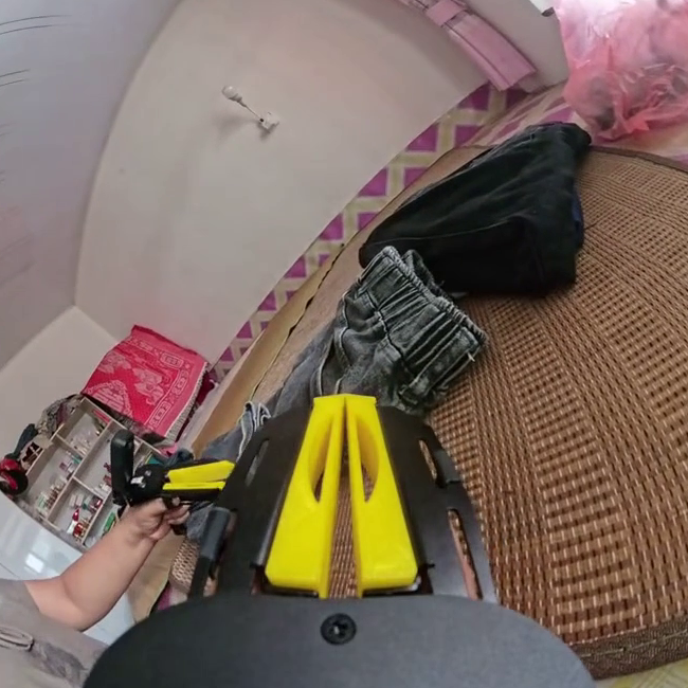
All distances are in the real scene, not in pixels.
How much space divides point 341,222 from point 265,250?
2.305 ft

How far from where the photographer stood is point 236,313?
293.1cm

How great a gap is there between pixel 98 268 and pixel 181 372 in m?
1.634

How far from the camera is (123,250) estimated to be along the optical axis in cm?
267.4

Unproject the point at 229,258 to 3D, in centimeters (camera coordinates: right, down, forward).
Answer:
(-101.4, -78.6, 258.6)

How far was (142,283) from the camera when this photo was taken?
289.1 cm

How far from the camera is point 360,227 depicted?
217.1 centimetres

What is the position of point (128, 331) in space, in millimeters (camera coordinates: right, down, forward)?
(-2757, -269, 3353)

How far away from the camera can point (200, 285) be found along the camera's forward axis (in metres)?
2.796

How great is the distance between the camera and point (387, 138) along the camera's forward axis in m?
1.815

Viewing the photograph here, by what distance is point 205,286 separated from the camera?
110.21 inches

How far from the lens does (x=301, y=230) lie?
91.67 inches

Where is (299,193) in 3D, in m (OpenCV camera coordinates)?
(-0.332, -1.139, 2.153)

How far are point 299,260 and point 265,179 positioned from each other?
70.3cm

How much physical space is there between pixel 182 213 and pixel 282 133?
43.97 inches

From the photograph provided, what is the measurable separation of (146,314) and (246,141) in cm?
227.2

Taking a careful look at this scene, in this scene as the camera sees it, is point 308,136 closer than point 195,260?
Yes

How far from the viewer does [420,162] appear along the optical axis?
71.85 inches

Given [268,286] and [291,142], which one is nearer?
[291,142]

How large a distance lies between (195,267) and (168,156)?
1059 millimetres
